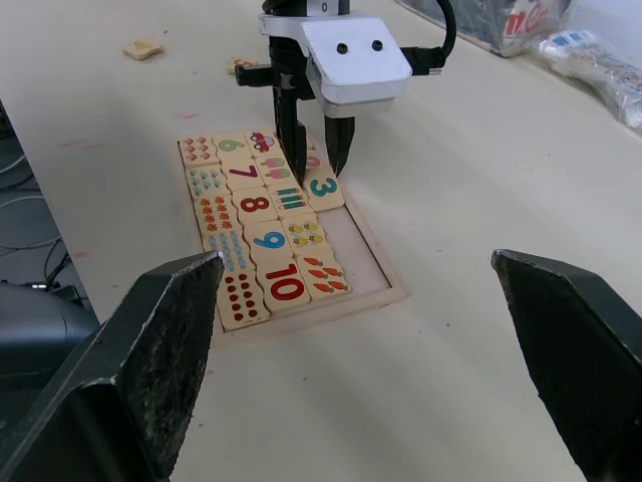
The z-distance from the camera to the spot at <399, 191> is 33.0 cm.
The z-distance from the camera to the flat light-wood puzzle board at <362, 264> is 27.3 cm.
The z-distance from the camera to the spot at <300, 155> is 30.3 cm.
